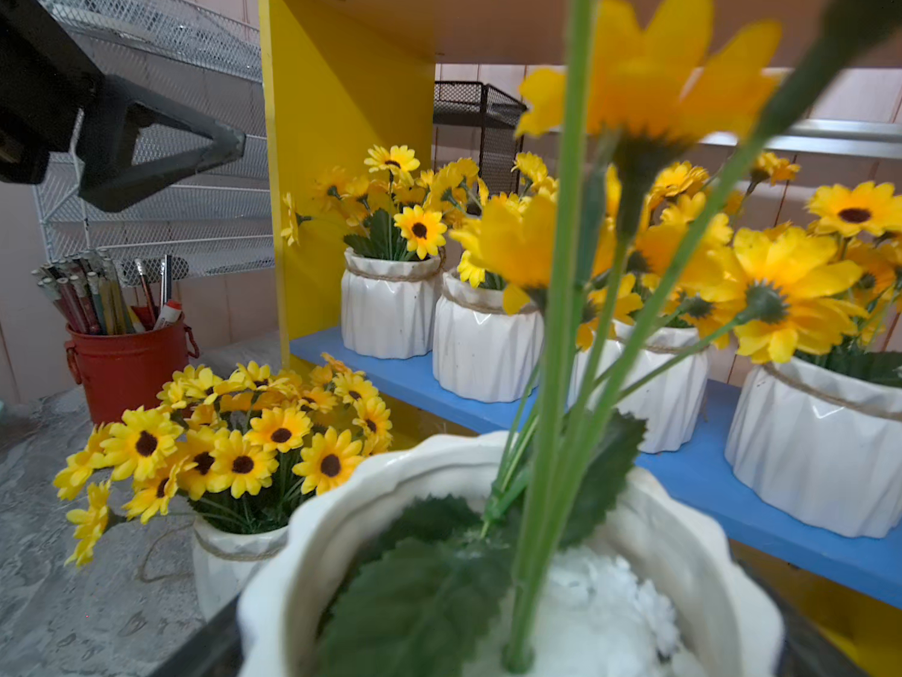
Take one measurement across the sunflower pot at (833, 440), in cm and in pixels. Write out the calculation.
Real span ≈ 8.2 cm
Opposite edges: (807, 522), (852, 377)
Apparent span = sqrt((852 - 807)^2 + (522 - 377)^2) = 152 px
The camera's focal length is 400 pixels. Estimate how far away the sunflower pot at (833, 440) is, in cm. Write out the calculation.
Depth = focal length * real span / apparent span = 400 * 8.2 / 152 = 21.6 cm
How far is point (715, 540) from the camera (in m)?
0.077
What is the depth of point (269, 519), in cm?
28.2
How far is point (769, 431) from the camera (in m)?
0.242
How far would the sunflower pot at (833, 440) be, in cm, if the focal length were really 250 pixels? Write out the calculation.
Depth = focal length * real span / apparent span = 250 * 8.2 / 152 = 13.5 cm
